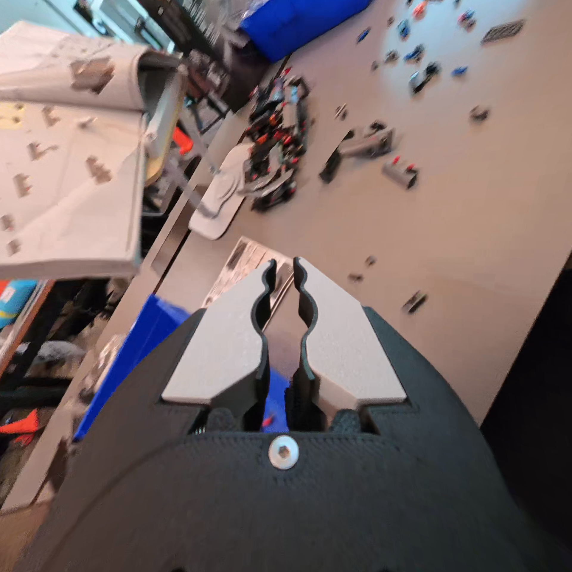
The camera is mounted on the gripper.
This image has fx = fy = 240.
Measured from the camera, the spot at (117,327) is 625 millimeters away.
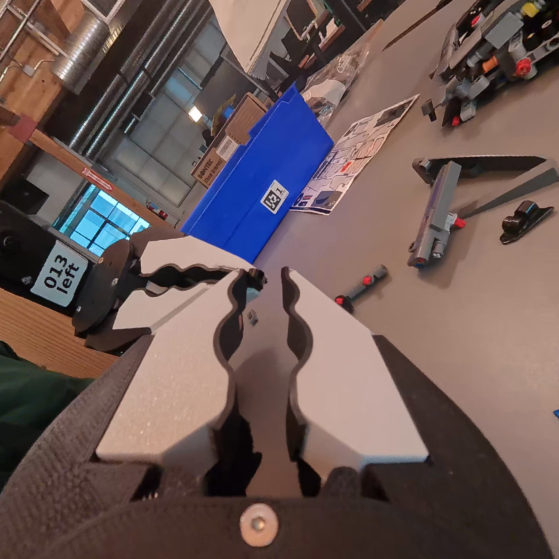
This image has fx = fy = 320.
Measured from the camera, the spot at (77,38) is 3850 millimeters away.
